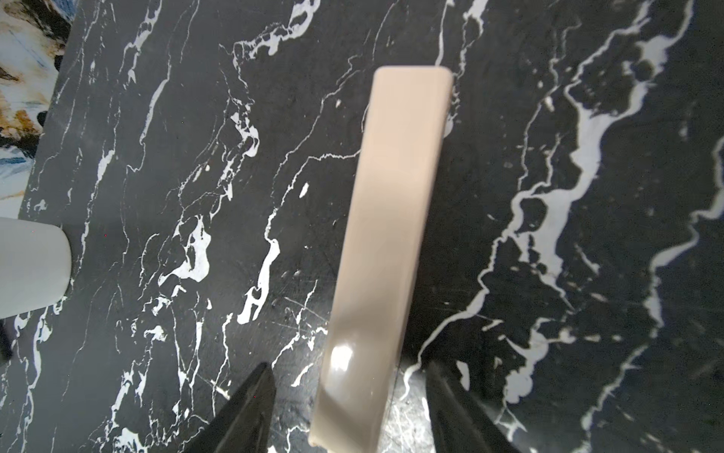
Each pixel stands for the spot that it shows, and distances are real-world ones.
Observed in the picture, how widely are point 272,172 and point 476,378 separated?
0.137 meters

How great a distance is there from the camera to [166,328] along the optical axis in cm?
16.9

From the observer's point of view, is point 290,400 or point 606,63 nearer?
point 606,63

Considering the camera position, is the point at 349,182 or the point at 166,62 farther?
the point at 166,62

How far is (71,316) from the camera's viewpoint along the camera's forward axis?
0.208 meters

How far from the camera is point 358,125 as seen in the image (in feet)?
0.419

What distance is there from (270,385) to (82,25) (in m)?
0.324

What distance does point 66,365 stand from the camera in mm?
207

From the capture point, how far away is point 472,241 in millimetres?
108

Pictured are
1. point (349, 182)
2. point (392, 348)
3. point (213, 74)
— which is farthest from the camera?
point (213, 74)

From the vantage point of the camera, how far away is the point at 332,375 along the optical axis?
94 millimetres

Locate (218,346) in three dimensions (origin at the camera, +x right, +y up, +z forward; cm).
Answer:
(-8.1, -6.6, 15.3)

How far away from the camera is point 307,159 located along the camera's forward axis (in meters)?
0.137

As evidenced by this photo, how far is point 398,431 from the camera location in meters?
0.115

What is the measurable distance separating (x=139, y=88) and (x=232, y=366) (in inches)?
7.82

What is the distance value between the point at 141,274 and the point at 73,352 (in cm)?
10.2

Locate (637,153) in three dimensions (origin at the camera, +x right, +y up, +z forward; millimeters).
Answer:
(102, 25, 91)
